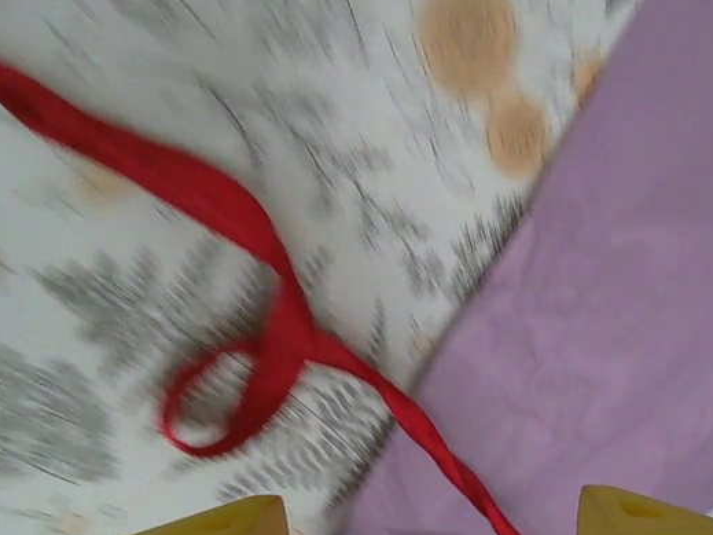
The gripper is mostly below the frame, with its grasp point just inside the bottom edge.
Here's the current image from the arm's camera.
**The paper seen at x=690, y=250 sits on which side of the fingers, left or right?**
I'm going with right.

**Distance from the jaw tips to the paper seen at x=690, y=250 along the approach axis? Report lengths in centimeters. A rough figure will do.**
Approximately 17 cm.

